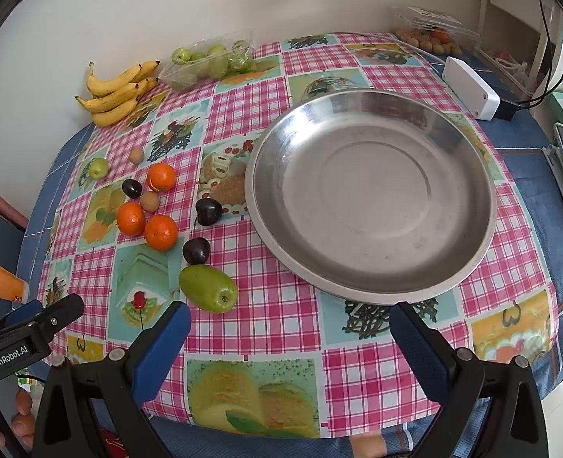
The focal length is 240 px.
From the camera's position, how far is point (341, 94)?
229 mm

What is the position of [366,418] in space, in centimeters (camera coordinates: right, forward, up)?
(6.1, 12.5, -13.8)

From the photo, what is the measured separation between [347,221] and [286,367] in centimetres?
13.1

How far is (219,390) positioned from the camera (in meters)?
0.157

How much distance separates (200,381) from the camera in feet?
0.538

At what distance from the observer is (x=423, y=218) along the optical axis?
185 millimetres

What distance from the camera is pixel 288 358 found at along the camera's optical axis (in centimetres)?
16.1

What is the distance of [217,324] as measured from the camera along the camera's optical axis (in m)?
0.186

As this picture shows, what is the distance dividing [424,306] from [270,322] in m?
0.124

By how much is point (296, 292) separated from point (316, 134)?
168 mm

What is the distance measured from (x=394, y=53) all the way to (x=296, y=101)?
0.758 ft

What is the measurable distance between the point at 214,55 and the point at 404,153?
0.345 m

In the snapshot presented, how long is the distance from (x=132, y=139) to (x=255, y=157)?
0.303 metres

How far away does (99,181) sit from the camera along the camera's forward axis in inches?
13.00

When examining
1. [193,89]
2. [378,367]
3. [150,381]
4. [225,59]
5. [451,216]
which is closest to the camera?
[150,381]

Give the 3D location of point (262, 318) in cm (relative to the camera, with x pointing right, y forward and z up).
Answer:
(-1.6, 18.2, -7.1)

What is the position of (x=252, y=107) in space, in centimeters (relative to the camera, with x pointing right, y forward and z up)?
(-4.1, 30.0, 16.9)

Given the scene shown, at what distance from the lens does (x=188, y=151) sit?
0.289 m

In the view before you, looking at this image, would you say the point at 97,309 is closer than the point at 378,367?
No

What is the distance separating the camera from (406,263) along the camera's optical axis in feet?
0.567

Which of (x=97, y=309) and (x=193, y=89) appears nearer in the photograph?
(x=97, y=309)

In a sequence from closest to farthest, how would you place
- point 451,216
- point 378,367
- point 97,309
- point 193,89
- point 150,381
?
point 150,381, point 378,367, point 451,216, point 97,309, point 193,89

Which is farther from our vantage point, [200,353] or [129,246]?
[129,246]
